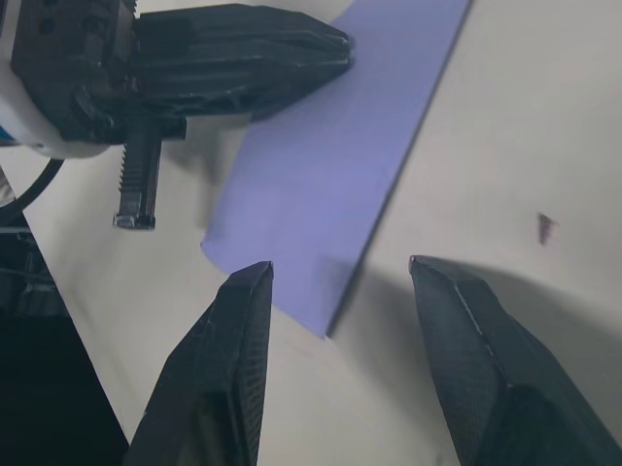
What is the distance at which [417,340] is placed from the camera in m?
0.103

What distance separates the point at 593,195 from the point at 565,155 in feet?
0.037

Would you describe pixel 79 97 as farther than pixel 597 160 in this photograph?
Yes

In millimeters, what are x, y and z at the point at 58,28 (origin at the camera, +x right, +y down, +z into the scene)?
(-77, -62, 114)

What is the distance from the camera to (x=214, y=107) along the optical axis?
0.136 m

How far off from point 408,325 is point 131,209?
0.105m

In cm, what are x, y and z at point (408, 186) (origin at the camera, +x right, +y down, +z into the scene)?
(2.8, -1.3, 11.0)

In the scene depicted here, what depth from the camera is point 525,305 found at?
8.9 centimetres

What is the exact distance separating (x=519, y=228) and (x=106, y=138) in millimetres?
145

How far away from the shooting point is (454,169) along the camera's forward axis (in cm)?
10.3

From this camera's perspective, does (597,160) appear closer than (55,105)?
Yes

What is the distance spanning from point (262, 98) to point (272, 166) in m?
0.027

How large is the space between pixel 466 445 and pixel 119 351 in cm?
19.1

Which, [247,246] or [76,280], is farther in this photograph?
[76,280]

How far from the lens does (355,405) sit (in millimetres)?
111

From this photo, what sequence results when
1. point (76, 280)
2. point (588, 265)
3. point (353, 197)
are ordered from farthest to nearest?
1. point (76, 280)
2. point (353, 197)
3. point (588, 265)

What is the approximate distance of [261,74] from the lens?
0.124 meters

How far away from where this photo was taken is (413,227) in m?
0.108

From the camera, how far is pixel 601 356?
79 mm

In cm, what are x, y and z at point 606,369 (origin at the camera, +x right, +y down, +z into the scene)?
(6.2, 2.9, 7.8)

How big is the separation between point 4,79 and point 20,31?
16 mm

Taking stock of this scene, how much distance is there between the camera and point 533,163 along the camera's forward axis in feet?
0.300

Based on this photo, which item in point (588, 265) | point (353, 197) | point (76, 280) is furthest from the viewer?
point (76, 280)
